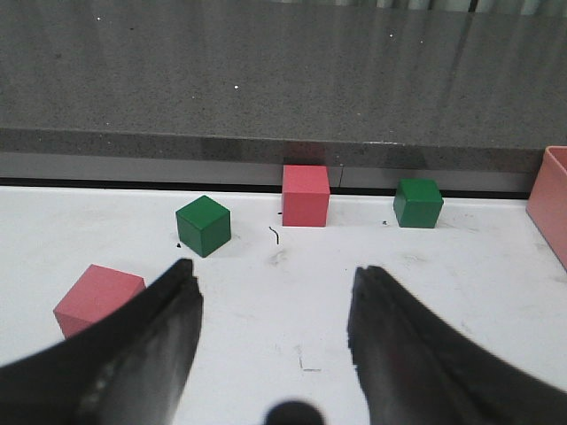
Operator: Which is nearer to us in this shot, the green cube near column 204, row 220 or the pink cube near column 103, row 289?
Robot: Pretty sure it's the pink cube.
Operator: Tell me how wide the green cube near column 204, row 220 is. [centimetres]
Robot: Just about 7.0 centimetres.
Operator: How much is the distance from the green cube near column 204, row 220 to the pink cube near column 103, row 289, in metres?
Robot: About 0.139 metres.
